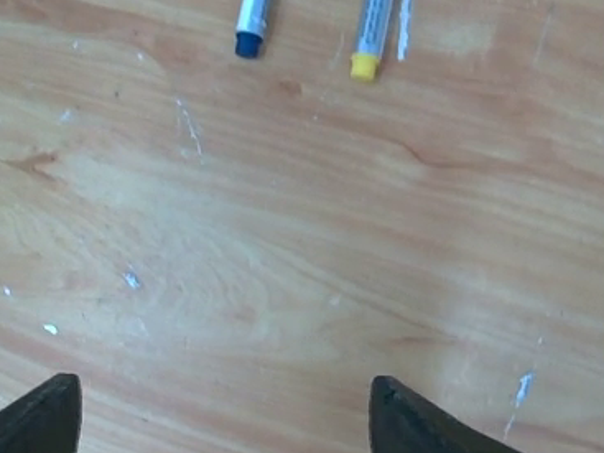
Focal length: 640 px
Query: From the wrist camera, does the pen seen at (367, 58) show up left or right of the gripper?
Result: Right
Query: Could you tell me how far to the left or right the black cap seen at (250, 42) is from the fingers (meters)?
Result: 0.015 m right
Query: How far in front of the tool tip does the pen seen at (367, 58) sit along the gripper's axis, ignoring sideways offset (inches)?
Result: Approximately 5.4 in
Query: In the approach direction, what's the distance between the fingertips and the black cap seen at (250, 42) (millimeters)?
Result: Approximately 153 mm
